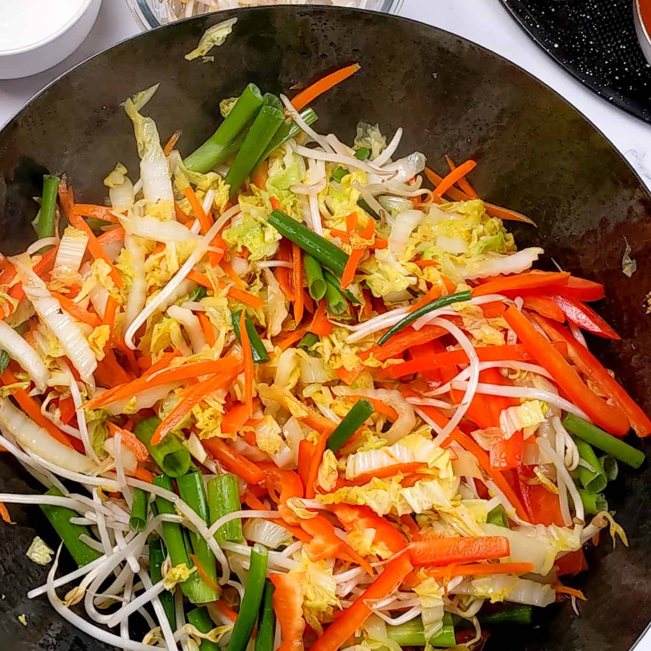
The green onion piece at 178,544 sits 20.5 inches from the camera.
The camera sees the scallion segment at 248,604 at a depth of 20.0 inches.
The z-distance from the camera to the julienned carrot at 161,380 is 20.4 inches.
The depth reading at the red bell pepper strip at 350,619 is 20.3 inches.
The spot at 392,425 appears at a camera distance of 21.3 inches.
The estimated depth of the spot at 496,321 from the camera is 21.5 inches.
